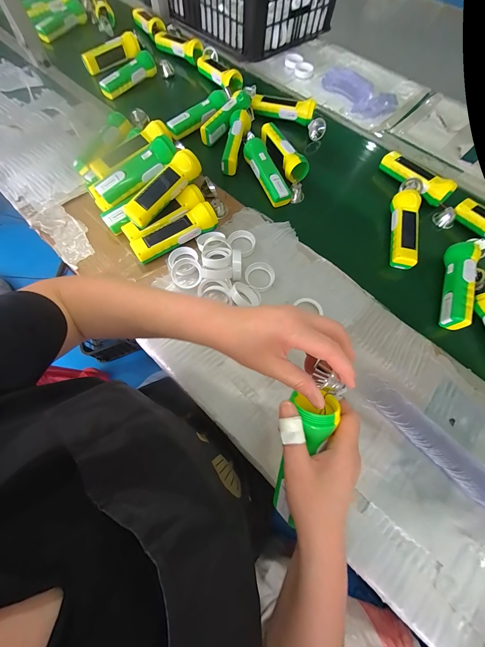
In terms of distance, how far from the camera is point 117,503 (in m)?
0.16

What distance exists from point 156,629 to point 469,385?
0.49m

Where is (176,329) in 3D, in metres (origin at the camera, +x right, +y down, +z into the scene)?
(-0.067, 0.006, 0.254)

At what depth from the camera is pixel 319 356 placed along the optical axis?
217mm

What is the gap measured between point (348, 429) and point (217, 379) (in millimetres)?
203

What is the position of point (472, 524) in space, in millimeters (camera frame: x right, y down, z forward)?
(300, 263, 324)

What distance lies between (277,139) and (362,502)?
0.71m

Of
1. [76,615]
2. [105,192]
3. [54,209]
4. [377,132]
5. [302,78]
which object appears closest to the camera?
[76,615]

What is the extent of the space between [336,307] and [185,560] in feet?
1.26

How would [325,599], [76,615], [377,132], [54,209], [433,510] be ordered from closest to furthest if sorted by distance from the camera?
1. [76,615]
2. [325,599]
3. [433,510]
4. [54,209]
5. [377,132]

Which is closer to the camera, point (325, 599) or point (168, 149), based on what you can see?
point (325, 599)

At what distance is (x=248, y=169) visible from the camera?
1.929 ft

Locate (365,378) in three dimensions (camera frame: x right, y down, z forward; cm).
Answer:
(19.5, 8.8, 39.3)

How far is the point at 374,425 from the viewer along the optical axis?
367 millimetres

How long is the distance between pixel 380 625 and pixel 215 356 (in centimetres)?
47.9

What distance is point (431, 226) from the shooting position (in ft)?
1.86

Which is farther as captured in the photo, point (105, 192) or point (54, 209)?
point (54, 209)

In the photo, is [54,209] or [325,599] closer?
[325,599]

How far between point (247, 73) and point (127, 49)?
369 mm

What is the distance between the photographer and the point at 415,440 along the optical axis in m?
0.36

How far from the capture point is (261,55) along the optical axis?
0.76 metres

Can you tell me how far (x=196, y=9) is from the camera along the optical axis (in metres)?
0.80

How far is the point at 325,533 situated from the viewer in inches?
8.23
